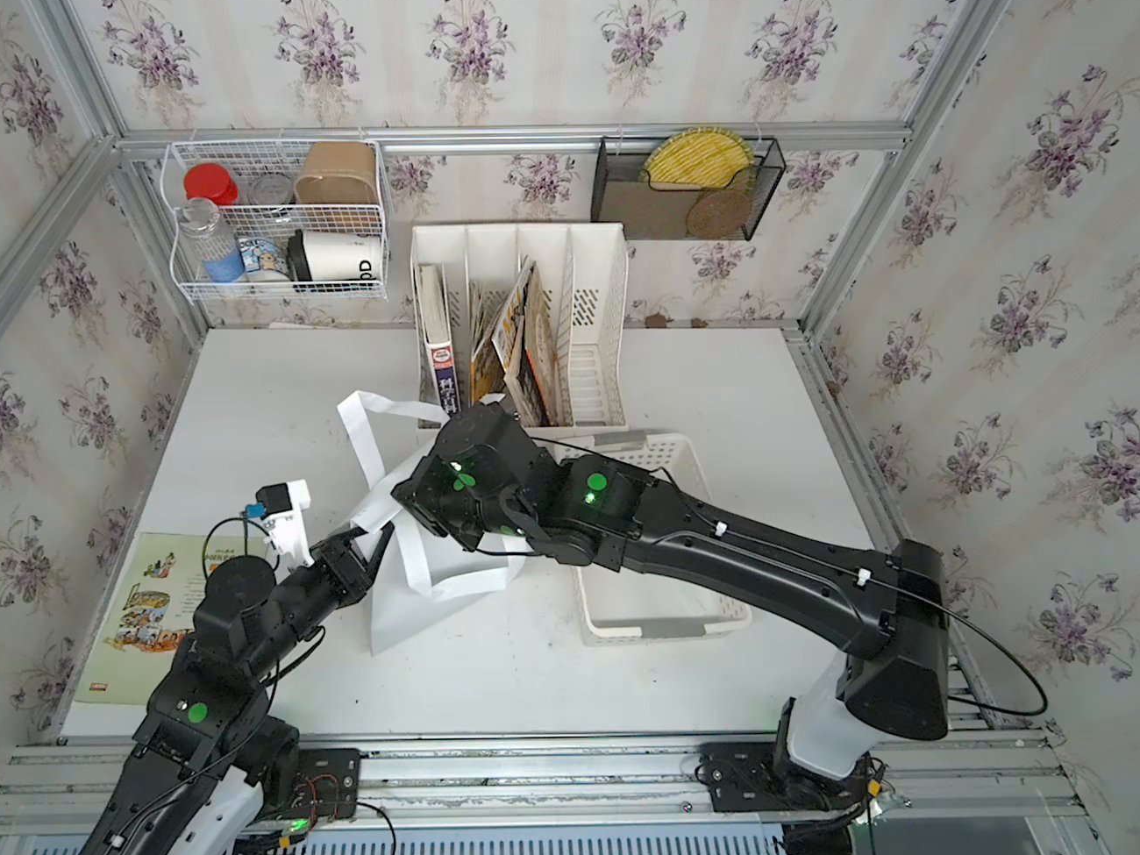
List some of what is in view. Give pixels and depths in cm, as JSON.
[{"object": "aluminium base rail", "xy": [646, 806], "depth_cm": 73.8}, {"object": "clear plastic bottle", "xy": [211, 247], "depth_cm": 92.8}, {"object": "green children's history book", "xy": [135, 637], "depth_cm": 85.4}, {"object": "colourful history book in organizer", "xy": [537, 379], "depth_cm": 94.6}, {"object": "white black cup", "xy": [311, 256], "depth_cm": 93.8}, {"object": "brown woven round coaster", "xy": [711, 214], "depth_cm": 98.7}]
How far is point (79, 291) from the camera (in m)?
0.913
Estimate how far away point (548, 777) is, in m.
0.760
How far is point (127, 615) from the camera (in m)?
0.873
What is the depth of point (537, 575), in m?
0.910
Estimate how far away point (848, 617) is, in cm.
42.6
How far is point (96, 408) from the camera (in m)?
0.948
